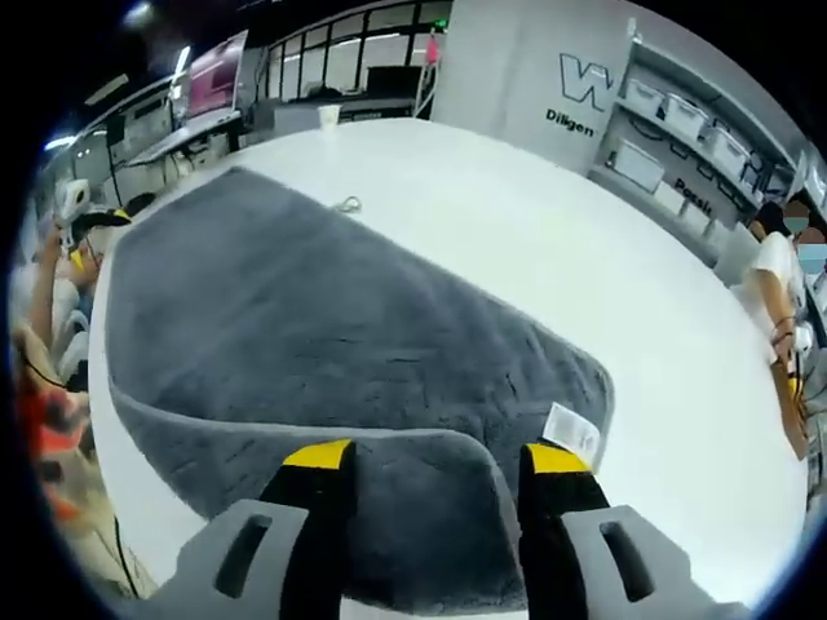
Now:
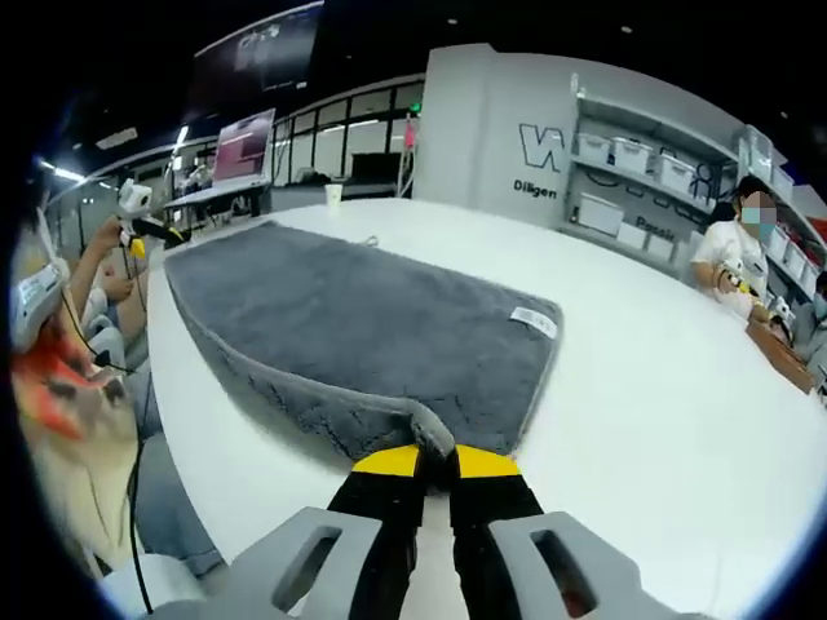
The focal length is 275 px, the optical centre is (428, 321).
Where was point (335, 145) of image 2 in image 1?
[349, 58]
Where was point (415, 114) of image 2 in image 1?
[441, 29]
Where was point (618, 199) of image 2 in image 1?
[660, 155]
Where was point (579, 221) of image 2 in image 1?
[615, 167]
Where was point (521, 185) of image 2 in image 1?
[554, 115]
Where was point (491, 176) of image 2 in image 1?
[522, 101]
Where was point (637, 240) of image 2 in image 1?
[674, 204]
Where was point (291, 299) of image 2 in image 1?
[215, 359]
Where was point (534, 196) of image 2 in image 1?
[568, 130]
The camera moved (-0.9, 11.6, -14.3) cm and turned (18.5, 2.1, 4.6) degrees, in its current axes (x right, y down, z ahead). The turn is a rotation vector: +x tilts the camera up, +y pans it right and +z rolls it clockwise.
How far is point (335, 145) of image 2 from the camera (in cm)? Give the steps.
Same point in image 1: (349, 58)
Lens distortion: too large to triangulate
Depth ≈ 405.7 cm
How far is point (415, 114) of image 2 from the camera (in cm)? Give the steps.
Same point in image 1: (441, 29)
Lens distortion: too large to triangulate
Depth ≈ 306.6 cm
